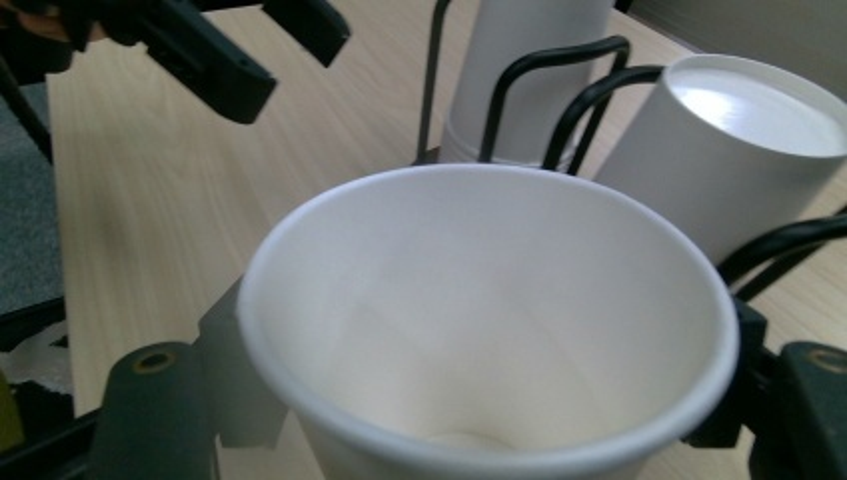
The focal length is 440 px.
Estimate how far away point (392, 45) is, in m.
0.43
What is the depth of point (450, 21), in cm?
47.5
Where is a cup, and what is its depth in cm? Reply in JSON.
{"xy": [488, 321], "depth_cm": 10.1}
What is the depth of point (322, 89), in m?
0.37
